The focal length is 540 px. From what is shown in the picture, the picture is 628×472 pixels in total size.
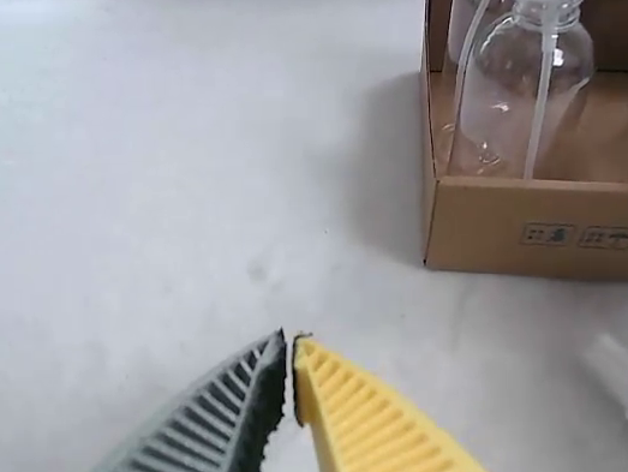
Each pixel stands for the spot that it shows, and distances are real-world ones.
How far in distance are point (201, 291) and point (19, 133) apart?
0.547ft

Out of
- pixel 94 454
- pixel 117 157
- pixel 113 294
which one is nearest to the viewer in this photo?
pixel 94 454

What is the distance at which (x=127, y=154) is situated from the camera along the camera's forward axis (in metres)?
0.304

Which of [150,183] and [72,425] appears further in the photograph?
[150,183]

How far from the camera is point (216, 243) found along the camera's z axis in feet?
0.856

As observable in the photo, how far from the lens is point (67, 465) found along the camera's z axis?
19.9 cm

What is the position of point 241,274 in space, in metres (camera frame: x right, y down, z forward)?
(-0.033, 0.018, 0.248)

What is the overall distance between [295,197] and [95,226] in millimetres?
100

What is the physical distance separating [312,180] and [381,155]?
41mm

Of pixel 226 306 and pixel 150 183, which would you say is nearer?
pixel 226 306

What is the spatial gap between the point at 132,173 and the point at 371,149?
130 mm

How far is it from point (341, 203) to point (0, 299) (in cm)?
16.3

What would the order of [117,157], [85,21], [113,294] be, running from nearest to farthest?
[113,294] < [117,157] < [85,21]

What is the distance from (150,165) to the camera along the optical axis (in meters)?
0.298

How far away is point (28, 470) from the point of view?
199mm

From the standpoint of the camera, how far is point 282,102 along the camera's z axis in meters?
0.327

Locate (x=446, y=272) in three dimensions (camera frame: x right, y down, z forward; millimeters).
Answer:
(59, 16, 243)

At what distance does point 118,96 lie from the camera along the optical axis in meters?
0.339

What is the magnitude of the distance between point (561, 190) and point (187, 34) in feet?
0.923

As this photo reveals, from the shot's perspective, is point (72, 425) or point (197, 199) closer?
point (72, 425)

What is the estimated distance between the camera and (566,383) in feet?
0.676

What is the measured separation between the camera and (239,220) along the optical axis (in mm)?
269

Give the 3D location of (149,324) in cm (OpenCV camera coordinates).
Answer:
(-7.0, 3.8, 23.4)
